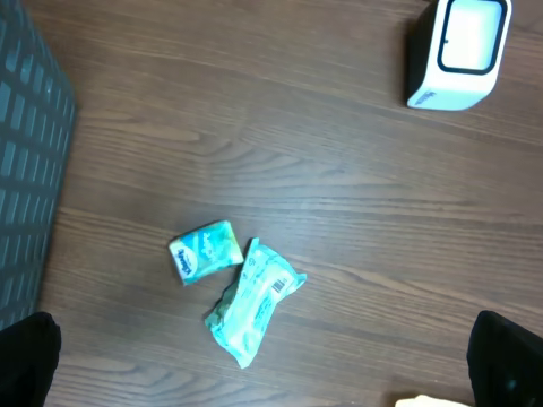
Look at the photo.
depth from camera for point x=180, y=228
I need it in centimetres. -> 43.8cm
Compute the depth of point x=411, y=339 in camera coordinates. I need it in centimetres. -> 47.3cm
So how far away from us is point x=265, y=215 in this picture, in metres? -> 0.455m
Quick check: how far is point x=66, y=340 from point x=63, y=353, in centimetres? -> 1.4cm
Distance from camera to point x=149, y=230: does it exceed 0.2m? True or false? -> True
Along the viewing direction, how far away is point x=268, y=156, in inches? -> 18.1in
